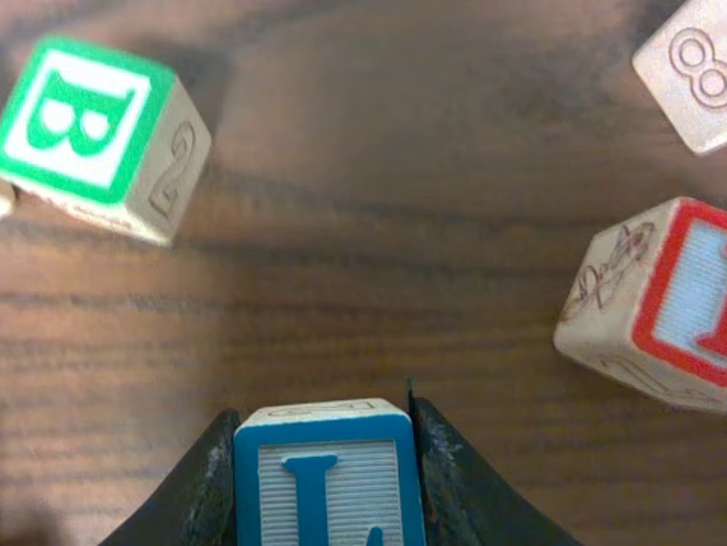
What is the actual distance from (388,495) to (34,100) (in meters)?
0.099

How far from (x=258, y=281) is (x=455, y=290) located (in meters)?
0.047

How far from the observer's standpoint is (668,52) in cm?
11.9

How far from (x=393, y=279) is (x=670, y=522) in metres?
0.078

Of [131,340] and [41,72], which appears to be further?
[131,340]

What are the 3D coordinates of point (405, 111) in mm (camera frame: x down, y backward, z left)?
(-41, -126, -10)

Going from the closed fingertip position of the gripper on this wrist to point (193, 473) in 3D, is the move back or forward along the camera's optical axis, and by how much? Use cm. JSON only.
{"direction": "back", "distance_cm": 2.4}

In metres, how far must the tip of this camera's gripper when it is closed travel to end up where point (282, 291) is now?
0.038

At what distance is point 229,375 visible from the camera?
11.2 cm

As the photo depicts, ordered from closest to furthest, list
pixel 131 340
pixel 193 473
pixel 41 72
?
pixel 193 473, pixel 41 72, pixel 131 340

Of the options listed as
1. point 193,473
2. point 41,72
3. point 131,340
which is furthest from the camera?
point 131,340

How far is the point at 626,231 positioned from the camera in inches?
4.13

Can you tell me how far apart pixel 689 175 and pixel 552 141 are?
3.4 cm

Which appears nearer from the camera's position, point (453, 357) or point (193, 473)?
point (193, 473)

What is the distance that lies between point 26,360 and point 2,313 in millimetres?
14

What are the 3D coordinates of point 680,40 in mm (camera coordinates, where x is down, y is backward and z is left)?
(-51, -115, -70)

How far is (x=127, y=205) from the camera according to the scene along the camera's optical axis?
90 millimetres

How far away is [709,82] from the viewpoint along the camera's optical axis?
0.114 m

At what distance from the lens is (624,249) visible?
4.02 inches

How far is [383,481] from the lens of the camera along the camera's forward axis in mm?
82

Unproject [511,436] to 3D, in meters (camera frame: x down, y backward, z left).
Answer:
(0.036, -0.113, -0.033)

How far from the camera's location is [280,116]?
124 millimetres

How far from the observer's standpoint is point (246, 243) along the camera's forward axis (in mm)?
118

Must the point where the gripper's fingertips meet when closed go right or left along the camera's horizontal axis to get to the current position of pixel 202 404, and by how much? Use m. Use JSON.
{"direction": "left", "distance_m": 0.028}

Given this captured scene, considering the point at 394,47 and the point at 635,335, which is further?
the point at 394,47

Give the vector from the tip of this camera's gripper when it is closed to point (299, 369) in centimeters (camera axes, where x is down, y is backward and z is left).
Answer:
(-1.2, -1.9, 0.5)

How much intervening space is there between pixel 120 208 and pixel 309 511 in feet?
0.209
